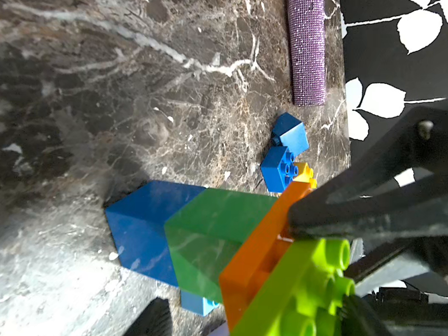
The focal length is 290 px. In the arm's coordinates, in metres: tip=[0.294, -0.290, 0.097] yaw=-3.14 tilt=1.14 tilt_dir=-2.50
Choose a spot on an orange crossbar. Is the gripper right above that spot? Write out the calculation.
Orange crossbar: pixel (254, 264)
Where the gripper would land: (100, 268)
Error right in the picture ≈ -0.010 m (as if seen from straight overhead; perspective puts the point's pixel right of the landing spot)
Error up in the picture ≈ 0.016 m
Picture right, in the arm's axes = (cos(yaw), sin(yaw)) = (cos(-3.14), sin(-3.14)) = (-1.000, -0.002)
Picture up, in the arm's axes = (-sin(yaw), cos(yaw)) = (0.002, -1.000)
Move = error right * picture right + error up * picture up = -0.010 * (-1.000, -0.002) + 0.016 * (0.002, -1.000) = (0.010, -0.016) m
Target = tip + move = (0.294, -0.290) + (0.010, -0.016) = (0.304, -0.306) m
Distance to move = sqrt(0.010^2 + (-0.016)^2) = 0.019 m
Lined up (within 0.02 m)? 0.019 < 0.02, so yes
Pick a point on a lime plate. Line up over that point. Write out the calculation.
Lime plate: pixel (274, 331)
Where the gripper would land: (100, 268)
Error right in the picture ≈ -0.024 m (as if seen from straight overhead; perspective puts the point's pixel right of the landing spot)
Error up in the picture ≈ 0.007 m (as if seen from straight overhead; perspective puts the point's pixel below the landing spot)
Picture right, in the arm's axes = (cos(yaw), sin(yaw)) = (cos(-3.14), sin(-3.14)) = (-1.000, -0.002)
Picture up, in the arm's axes = (-sin(yaw), cos(yaw)) = (0.002, -1.000)
Move = error right * picture right + error up * picture up = -0.024 * (-1.000, -0.002) + 0.007 * (0.002, -1.000) = (0.024, -0.007) m
Target = tip + move = (0.294, -0.290) + (0.024, -0.007) = (0.318, -0.297) m
Distance to move = sqrt(0.024^2 + (-0.007)^2) = 0.025 m
Lined up before moving (within 0.02 m)? 0.025 >= 0.02, so no
